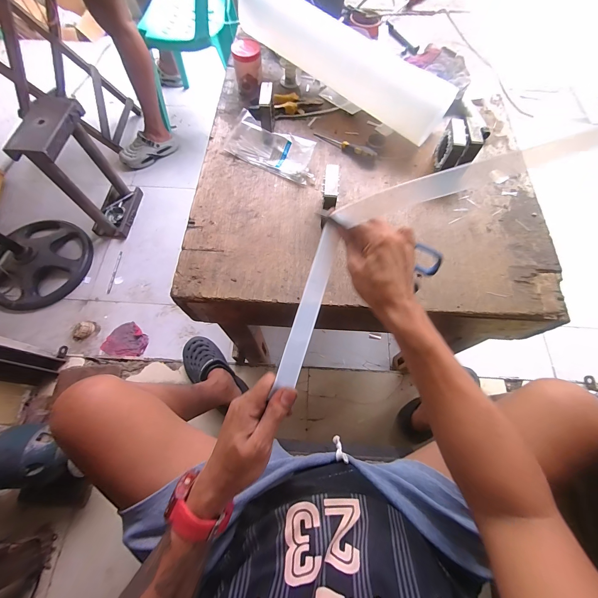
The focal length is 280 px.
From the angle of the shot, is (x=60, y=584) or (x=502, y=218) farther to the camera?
(x=60, y=584)

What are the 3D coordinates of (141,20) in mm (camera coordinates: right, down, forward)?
(-653, -1153, 1180)

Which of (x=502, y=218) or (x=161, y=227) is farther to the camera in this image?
(x=161, y=227)

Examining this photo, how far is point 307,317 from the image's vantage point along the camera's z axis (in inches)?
13.30

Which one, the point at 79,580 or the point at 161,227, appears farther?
the point at 161,227

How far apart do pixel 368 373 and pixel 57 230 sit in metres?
1.455

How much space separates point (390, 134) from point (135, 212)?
3.963 feet

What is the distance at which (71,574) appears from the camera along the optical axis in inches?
28.33

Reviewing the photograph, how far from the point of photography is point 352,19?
74.8 cm

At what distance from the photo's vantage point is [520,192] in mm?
545

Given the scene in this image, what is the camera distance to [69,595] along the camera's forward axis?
0.703 m

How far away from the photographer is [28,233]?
1288mm

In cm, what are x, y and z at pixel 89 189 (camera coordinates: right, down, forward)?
(-100.9, -52.9, 137.2)

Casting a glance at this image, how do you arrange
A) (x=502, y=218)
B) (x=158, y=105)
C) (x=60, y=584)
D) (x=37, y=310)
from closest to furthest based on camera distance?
(x=502, y=218)
(x=60, y=584)
(x=37, y=310)
(x=158, y=105)

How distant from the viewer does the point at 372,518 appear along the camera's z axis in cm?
35.6

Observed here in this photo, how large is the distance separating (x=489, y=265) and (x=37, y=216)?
192.1 centimetres

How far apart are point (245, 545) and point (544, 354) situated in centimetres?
127.0

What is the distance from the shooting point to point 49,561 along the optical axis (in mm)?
719

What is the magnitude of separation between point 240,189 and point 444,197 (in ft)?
1.282

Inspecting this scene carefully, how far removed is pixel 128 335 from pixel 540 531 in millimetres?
1249

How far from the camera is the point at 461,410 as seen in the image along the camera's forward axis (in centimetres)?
29.7

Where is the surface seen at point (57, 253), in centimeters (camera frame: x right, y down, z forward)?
(-104.4, -19.5, 122.9)

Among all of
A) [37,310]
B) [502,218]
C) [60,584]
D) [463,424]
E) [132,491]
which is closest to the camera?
[463,424]
